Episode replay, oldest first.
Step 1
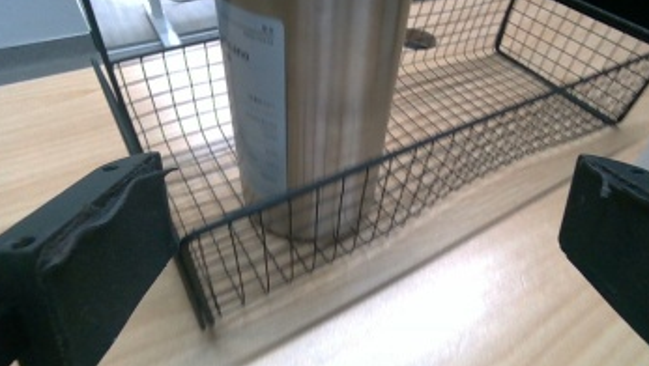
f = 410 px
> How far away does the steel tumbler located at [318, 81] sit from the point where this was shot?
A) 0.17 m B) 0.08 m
A
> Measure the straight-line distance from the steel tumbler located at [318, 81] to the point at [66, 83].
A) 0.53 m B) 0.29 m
B
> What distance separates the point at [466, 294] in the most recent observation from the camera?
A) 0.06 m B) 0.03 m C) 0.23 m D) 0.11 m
C
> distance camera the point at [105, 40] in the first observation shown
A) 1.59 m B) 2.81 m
A
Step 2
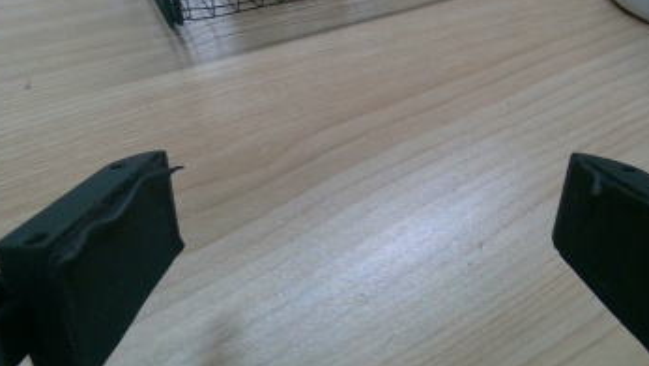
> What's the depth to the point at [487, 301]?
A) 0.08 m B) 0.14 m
B
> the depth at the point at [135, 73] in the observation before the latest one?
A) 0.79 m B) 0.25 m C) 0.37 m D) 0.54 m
C
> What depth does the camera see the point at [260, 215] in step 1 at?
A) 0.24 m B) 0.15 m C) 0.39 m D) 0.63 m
A
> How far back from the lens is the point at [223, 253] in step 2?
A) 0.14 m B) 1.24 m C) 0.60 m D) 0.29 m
A
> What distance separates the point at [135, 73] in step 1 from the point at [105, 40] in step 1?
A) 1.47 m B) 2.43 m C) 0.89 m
A
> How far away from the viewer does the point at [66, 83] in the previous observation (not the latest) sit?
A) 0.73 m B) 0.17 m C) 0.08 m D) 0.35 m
D
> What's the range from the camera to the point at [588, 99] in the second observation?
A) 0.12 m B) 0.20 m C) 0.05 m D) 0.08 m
B
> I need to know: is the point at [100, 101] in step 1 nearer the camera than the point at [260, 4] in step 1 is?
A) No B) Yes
A
